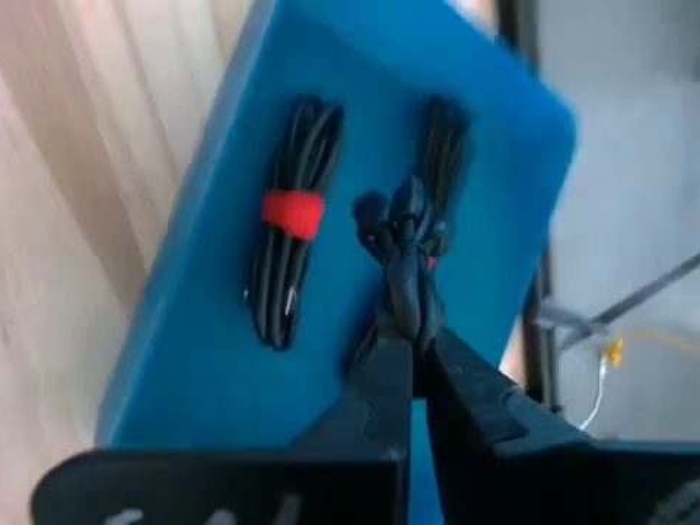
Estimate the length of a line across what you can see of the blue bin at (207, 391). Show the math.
True size ≈ 18.3 cm
Edge pixels: (181, 190), (516, 314)
Apparent size = √((516 - 181)² + (314 - 190)²) = 357 px
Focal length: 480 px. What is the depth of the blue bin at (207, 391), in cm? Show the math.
Distance = focal length × true size / apparent size = 480 × 18.3 / 357 = 24.6 cm
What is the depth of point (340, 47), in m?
0.250
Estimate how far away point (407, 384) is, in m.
0.077
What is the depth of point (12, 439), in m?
0.195
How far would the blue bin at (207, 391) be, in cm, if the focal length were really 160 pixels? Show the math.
Distance = focal length × true size / apparent size = 160 × 18.3 / 357 = 8.2 cm
